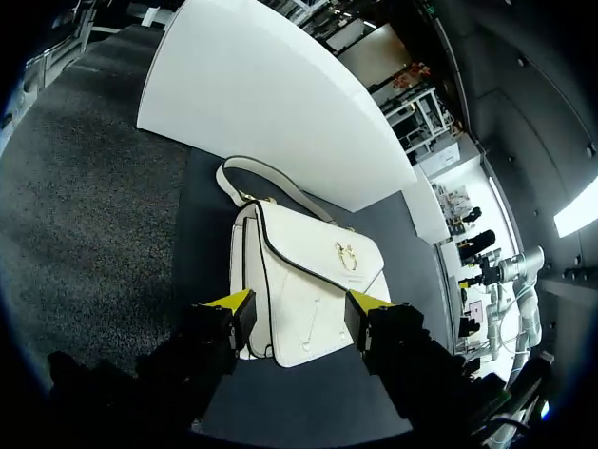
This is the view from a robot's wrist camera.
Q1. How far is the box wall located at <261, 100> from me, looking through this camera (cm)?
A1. 14.6 centimetres

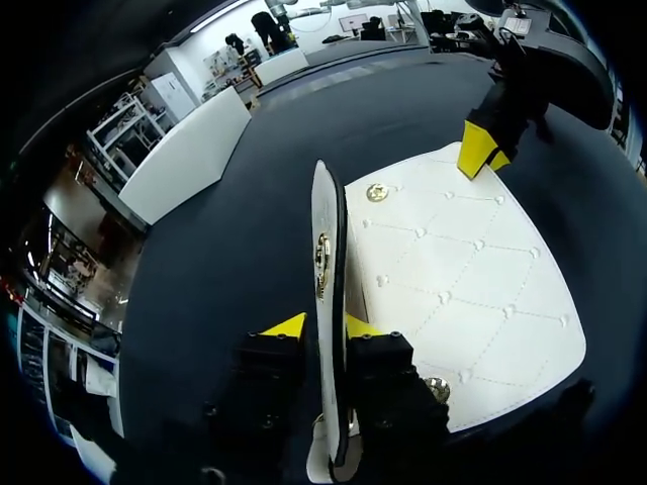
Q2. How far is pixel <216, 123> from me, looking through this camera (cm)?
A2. 41.9 centimetres

